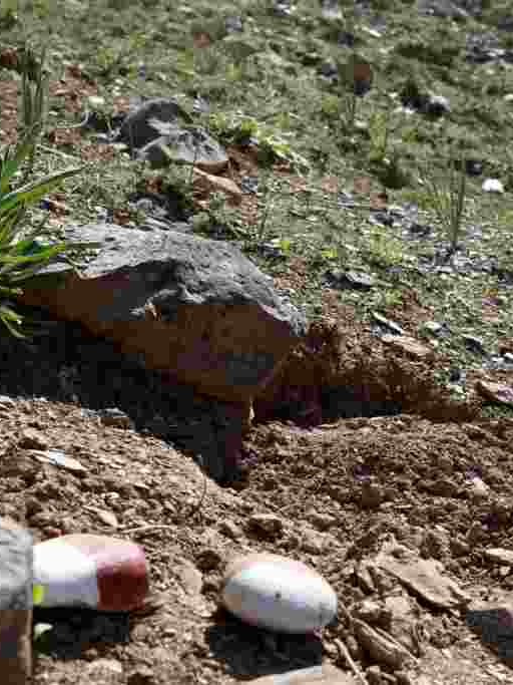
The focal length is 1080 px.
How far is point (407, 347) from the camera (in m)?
4.03
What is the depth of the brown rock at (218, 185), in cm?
469.5
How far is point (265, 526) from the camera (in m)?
2.85
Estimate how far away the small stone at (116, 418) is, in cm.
301.2
